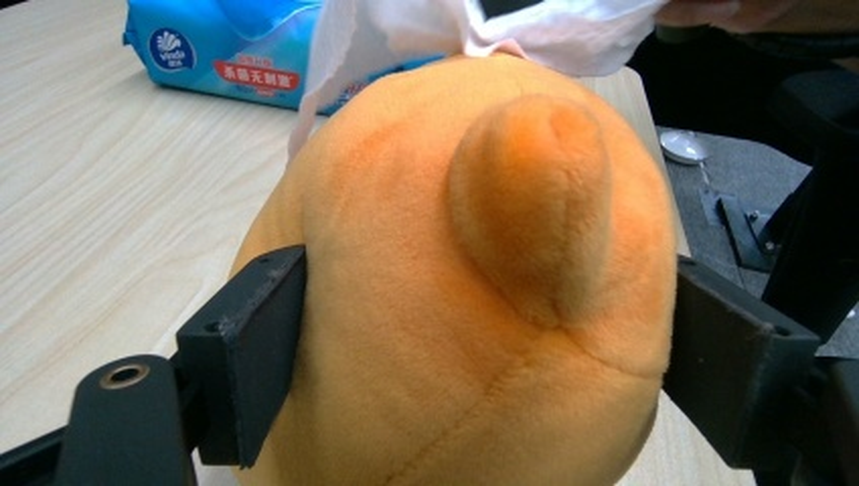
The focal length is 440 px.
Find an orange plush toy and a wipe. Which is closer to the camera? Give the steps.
Orange plush toy: pixel (469, 197), depth ≈ 6.5 cm
Wipe: pixel (580, 35), depth ≈ 11.7 cm
Comparison: 6.5 < 11.7
Answer: orange plush toy
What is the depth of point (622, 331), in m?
0.066
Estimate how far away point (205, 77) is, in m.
0.300
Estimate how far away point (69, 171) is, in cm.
24.7
